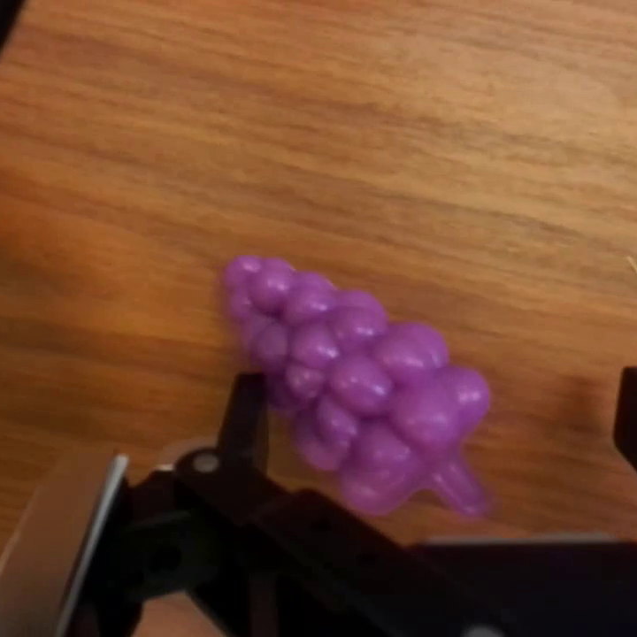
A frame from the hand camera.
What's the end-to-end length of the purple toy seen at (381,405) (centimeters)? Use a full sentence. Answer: The estimate for the length of the purple toy seen at (381,405) is 9.5cm.
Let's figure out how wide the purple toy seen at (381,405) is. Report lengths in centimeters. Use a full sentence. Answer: The real-world width of the purple toy seen at (381,405) is close to 4.5cm.
